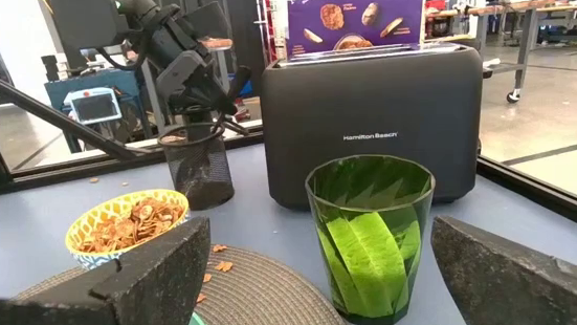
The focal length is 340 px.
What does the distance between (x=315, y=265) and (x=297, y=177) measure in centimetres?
10.5

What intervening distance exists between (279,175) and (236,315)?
6.65 inches

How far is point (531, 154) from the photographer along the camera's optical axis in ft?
7.389

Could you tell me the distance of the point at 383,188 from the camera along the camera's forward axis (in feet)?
0.919

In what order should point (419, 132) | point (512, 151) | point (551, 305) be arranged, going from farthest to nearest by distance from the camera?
1. point (512, 151)
2. point (419, 132)
3. point (551, 305)

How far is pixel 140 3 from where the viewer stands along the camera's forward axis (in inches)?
15.30

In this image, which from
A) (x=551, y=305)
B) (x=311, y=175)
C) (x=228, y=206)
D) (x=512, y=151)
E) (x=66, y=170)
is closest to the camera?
(x=551, y=305)

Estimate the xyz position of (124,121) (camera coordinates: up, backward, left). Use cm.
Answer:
(31.6, -257.2, 126.1)

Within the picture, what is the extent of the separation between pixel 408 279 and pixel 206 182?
11.32 inches

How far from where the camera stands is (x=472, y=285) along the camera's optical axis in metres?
0.084

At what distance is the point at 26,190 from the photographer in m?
0.589

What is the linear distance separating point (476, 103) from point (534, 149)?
2.481m

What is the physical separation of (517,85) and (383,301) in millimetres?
3995

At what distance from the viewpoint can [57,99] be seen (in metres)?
2.354

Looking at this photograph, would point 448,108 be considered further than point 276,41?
No

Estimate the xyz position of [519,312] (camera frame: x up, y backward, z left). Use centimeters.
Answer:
(-3.2, -6.9, -4.9)

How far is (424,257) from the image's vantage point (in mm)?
318

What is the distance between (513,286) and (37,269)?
0.454 meters

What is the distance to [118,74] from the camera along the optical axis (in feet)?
7.965

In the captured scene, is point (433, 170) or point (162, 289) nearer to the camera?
point (162, 289)

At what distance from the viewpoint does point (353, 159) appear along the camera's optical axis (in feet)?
0.913

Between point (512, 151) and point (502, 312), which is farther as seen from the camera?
point (512, 151)

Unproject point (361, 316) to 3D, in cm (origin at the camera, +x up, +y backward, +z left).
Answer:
(-11.6, -25.0, -5.5)
